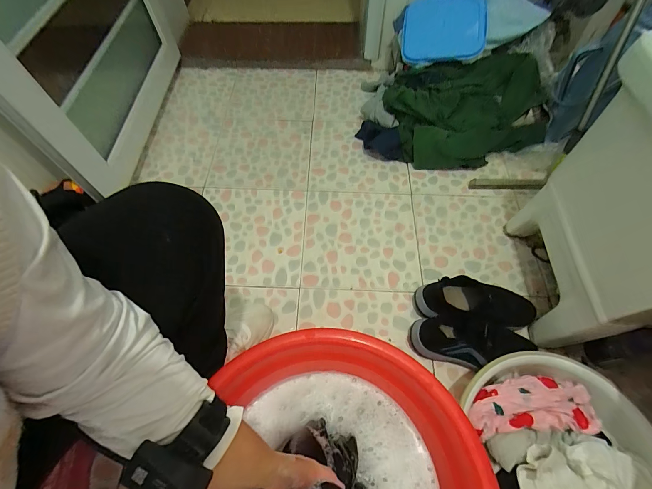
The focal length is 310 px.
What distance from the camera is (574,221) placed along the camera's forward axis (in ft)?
2.069

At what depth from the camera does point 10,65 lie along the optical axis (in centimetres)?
50.3

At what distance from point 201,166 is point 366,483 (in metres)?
0.869

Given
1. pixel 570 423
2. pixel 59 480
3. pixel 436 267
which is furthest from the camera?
pixel 436 267

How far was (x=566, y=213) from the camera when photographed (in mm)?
645

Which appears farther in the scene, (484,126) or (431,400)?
(484,126)

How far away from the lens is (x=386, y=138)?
920 mm

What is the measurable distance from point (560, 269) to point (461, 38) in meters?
0.898

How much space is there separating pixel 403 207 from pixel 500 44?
590mm

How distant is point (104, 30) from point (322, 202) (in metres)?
0.763

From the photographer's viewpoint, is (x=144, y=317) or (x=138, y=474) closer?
(x=138, y=474)

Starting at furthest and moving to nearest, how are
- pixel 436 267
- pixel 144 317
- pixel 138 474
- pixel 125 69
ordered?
pixel 125 69, pixel 436 267, pixel 144 317, pixel 138 474

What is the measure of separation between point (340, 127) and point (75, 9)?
785 mm

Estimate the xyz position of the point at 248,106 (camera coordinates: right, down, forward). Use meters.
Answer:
(-0.254, -0.455, 1.013)

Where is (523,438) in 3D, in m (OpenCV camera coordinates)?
(0.321, 0.316, 0.499)

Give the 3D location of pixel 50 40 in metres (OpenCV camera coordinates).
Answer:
(-0.767, -0.567, 0.856)

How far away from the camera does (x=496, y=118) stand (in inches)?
35.98

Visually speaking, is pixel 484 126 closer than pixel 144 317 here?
No

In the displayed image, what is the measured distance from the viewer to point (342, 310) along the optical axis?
0.712 meters

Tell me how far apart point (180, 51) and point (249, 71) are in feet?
0.724

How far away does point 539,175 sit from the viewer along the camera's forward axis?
900mm

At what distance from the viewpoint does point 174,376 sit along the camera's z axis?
0.306m

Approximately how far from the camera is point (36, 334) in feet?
0.649
